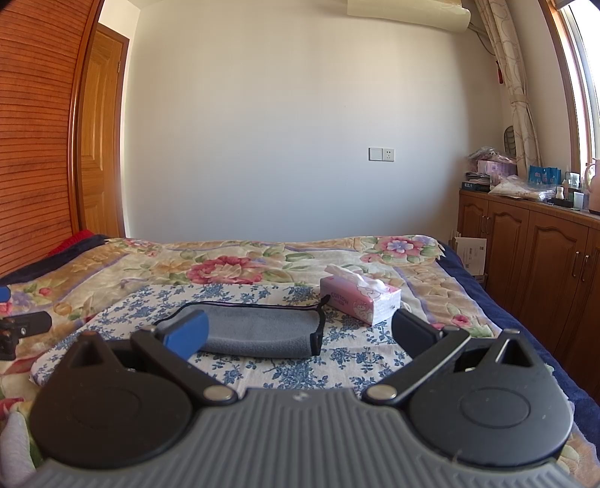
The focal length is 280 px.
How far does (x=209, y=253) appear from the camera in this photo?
1031 mm

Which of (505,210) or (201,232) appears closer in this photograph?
(505,210)

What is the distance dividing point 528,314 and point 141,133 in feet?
8.876

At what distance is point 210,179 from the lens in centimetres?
182.4

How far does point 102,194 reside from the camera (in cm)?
162.7

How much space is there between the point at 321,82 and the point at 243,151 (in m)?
0.706

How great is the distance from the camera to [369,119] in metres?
1.656

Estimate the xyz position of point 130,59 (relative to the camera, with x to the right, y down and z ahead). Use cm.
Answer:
(-142.8, -155.8, 158.6)

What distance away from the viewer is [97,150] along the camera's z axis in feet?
4.937

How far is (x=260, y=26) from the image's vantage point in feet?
4.950

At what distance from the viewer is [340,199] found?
1.804 m

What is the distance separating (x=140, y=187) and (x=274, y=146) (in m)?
1.097

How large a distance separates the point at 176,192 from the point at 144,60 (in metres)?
1.183

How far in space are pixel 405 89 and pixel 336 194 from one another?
89.5 cm

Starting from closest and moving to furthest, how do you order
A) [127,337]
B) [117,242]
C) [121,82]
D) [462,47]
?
1. [127,337]
2. [117,242]
3. [462,47]
4. [121,82]

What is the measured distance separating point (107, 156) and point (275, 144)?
1.283 m

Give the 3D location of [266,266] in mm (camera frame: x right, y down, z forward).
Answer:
(-119, 66, 927)

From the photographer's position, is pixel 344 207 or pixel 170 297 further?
pixel 344 207

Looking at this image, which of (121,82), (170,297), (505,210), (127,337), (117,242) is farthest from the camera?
(121,82)

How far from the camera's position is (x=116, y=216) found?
70.86 inches

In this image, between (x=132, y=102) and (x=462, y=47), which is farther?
(x=132, y=102)

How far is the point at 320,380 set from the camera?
360 millimetres

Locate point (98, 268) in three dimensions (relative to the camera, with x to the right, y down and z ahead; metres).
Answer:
(-0.694, 0.076, 0.759)
